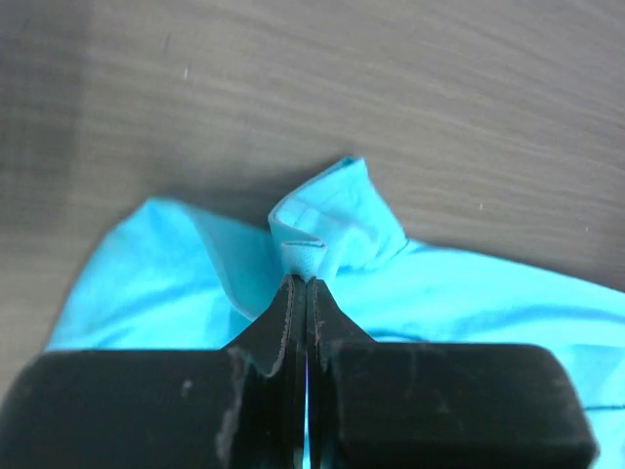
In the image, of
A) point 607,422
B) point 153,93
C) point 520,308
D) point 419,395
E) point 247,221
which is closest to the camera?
point 419,395

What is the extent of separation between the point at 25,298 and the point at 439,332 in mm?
283

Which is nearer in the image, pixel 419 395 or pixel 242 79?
pixel 419 395

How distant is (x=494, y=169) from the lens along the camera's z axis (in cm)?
32.1

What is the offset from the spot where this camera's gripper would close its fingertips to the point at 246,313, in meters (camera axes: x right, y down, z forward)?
(-0.037, 0.028, 0.084)

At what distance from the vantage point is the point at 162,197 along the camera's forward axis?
21.7cm

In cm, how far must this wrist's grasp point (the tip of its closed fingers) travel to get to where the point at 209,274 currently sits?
10.1

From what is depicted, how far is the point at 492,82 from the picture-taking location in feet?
0.999

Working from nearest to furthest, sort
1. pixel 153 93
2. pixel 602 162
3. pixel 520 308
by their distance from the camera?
pixel 153 93 → pixel 520 308 → pixel 602 162

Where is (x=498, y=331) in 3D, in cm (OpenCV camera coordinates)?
(16.3, 8.4, 33.5)

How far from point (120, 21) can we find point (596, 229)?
1.488 feet

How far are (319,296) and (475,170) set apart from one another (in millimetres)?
247

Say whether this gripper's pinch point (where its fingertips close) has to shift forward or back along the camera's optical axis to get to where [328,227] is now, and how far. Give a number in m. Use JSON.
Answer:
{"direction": "forward", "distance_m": 0.102}

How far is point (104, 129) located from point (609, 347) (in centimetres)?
54.8

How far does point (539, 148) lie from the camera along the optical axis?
1.114ft

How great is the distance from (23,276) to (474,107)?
0.320 m

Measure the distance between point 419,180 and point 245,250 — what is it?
0.469 feet

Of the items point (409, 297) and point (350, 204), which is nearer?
point (350, 204)

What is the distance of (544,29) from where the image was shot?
31.8 cm

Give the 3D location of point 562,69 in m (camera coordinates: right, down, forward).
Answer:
(0.220, -0.147, 0.335)

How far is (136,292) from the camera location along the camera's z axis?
216mm

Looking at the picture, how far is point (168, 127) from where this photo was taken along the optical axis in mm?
213

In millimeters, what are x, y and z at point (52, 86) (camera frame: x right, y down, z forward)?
(-129, -74, 187)

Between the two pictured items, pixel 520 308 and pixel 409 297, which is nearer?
pixel 409 297

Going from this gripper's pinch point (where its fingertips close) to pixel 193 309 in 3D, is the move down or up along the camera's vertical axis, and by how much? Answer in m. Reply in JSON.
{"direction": "down", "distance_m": 0.025}

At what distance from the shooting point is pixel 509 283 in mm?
339

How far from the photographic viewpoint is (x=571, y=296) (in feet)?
1.228
